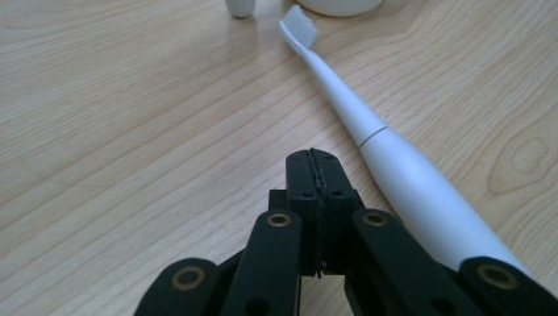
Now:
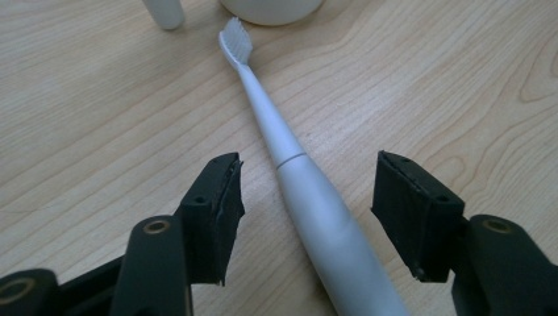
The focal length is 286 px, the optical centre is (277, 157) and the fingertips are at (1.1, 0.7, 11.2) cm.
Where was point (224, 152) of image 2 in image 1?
[304, 131]
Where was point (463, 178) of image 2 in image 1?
[548, 159]
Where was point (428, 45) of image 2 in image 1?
[492, 36]
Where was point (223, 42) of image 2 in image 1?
[285, 29]
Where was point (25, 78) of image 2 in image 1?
[100, 59]
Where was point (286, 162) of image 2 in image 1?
[371, 137]
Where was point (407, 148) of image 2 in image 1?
[486, 130]
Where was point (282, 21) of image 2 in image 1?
[350, 12]
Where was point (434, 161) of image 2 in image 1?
[516, 142]
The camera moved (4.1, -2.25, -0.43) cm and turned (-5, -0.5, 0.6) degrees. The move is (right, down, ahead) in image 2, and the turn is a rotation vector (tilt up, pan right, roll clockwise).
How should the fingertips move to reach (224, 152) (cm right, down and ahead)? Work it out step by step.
Same point in image 1: (304, 131)
Lens distortion: small
Corrected for the turn = (304, 131) rotated by (5, 0.5, -0.6) degrees = (306, 105)
Shift in x = 306 - 224 = 82 px
Pixels from centre = 306 - 277 = 29 px
Depth = (focal length · move right - pixels from centre · move ahead) / shift = (286 · 4.1 - 29 · (-0.43)) / 82 = (1172.6 - (-12.47)) / 82 = 1185.07 / 82 = 14.5 cm
Right of the camera = (x - centre x) · depth / focal length = (224 - 277) · 14.5 / 286 = -2.7 cm
Down from the camera = (y - centre y) · depth / focal length = (152 - 157) · 14.5 / 286 = -0.3 cm
Offset = (right, down, depth) - fingertips = (-2.7, -0.3, 14.5) - (1.1, 0.7, 11.2) = (-3.8, -1.0, 3.3) cm
Between the fingers? no
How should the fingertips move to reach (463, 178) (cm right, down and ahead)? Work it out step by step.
Same point in image 1: (548, 159)
Lens distortion: small
Corrected for the turn = (548, 159) rotated by (5, 0.5, -0.6) degrees = (554, 131)
Shift in x = 554 - 463 = 91 px
Pixels from centre = 554 - 277 = 277 px
Depth = (focal length · move right - pixels from centre · move ahead) / shift = (286 · 4.1 - 277 · (-0.43)) / 91 = (1172.6 - (-119.11)) / 91 = 1291.71 / 91 = 14.2 cm
Right of the camera = (x - centre x) · depth / focal length = (463 - 277) · 14.2 / 286 = 9.2 cm
Down from the camera = (y - centre y) · depth / focal length = (178 - 157) · 14.2 / 286 = 1.0 cm
Offset = (right, down, depth) - fingertips = (9.2, 1.0, 14.2) - (1.1, 0.7, 11.2) = (8.1, 0.3, 3.0) cm
Between the fingers? no
